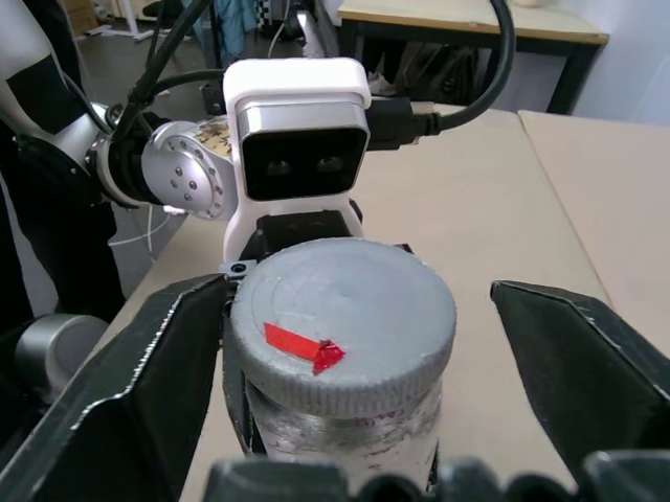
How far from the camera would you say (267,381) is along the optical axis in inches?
3.09

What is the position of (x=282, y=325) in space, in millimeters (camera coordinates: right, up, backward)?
(-9, -16, -85)

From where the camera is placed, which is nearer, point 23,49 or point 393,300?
point 393,300

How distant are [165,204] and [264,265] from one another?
212 millimetres

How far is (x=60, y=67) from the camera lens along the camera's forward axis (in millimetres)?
300

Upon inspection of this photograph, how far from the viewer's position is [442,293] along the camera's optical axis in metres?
0.094

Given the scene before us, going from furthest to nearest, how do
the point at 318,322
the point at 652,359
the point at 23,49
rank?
the point at 23,49 > the point at 318,322 > the point at 652,359

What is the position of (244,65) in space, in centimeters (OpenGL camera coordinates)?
(-2.6, 5.9, -13.2)

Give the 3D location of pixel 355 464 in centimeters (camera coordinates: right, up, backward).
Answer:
(0.6, -4.5, -8.5)

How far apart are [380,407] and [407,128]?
0.118 m

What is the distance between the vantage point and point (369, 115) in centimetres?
15.8

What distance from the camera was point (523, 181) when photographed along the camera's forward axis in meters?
0.495

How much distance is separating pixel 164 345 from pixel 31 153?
0.973ft

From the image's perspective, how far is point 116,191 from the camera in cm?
30.3

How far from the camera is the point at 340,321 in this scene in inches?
3.37

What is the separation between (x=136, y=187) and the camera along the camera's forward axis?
0.965ft

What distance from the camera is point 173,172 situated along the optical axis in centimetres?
26.0

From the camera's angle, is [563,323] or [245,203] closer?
[563,323]

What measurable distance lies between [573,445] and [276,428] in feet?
0.184

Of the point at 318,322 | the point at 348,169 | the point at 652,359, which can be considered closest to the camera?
the point at 652,359

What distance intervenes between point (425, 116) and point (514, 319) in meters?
0.099

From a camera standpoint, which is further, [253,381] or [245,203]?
[245,203]
